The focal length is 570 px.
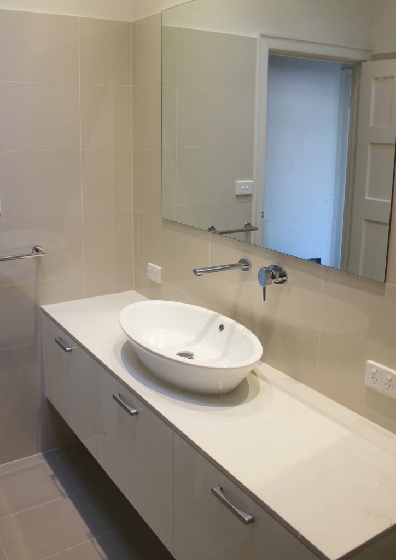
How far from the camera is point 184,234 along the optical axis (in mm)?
2354

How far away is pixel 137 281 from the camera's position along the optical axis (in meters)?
2.79

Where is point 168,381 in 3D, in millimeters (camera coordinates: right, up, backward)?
(-94, -319, -1783)

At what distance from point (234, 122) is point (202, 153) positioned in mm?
238

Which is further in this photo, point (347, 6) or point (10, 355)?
point (10, 355)

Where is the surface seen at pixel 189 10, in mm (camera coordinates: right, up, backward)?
(-32, 1016, -2135)

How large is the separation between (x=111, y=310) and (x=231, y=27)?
126 centimetres

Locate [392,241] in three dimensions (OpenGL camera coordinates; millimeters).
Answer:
(499, 98, -1456)

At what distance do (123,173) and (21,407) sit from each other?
1186 millimetres

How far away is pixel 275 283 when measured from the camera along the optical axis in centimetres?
183

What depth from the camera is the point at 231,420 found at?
1617 millimetres

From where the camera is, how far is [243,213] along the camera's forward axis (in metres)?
2.00

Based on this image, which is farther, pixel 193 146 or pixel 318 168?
pixel 193 146

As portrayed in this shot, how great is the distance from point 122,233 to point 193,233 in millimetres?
543

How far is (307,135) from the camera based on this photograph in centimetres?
167

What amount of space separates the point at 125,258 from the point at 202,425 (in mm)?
1330

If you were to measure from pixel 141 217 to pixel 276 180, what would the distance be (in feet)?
3.22

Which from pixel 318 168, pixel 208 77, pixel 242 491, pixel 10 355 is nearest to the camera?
pixel 242 491

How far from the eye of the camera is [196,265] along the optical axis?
90.9 inches

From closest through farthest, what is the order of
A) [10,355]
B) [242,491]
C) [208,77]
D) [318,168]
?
[242,491] → [318,168] → [208,77] → [10,355]

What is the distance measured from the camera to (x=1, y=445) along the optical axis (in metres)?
2.62

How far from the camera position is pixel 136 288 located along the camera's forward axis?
2809 millimetres

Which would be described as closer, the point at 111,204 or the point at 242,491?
the point at 242,491
